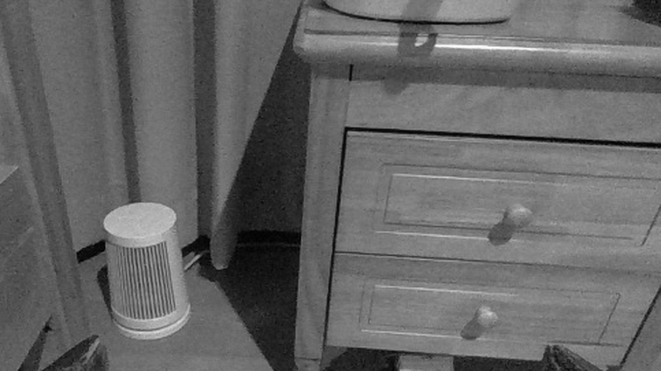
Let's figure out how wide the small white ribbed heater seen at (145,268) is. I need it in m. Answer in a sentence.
The small white ribbed heater seen at (145,268) has a width of 0.116 meters.

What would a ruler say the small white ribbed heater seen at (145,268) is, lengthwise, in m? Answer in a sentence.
The object referred to as the small white ribbed heater seen at (145,268) is roughly 0.214 meters long.

